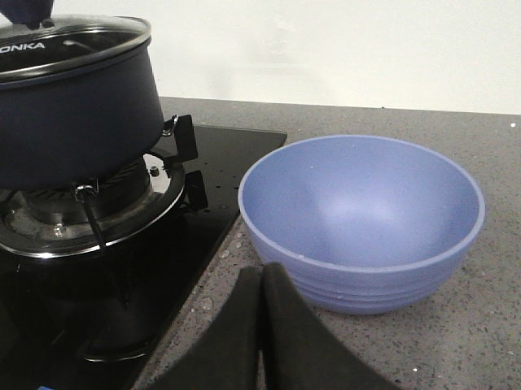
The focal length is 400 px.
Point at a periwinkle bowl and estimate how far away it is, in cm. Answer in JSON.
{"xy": [362, 215], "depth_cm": 32.1}
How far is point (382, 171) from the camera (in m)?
0.313
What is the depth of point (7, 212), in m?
0.360
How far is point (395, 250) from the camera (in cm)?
28.9
